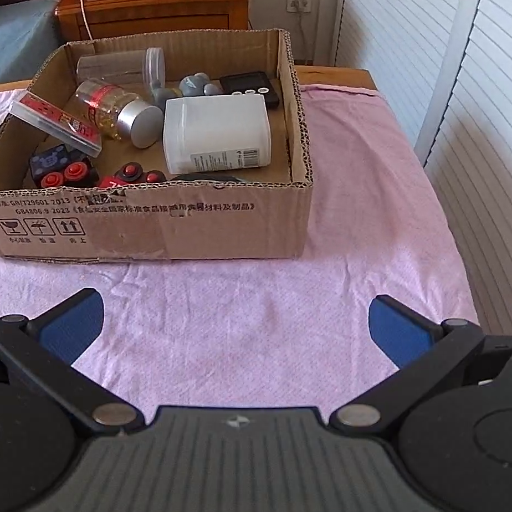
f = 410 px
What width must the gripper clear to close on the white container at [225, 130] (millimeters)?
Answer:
83 mm
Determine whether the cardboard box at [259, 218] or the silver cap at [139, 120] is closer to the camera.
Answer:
the cardboard box
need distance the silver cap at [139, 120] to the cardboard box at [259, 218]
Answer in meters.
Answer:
0.148 m
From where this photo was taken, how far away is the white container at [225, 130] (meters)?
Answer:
0.317 m
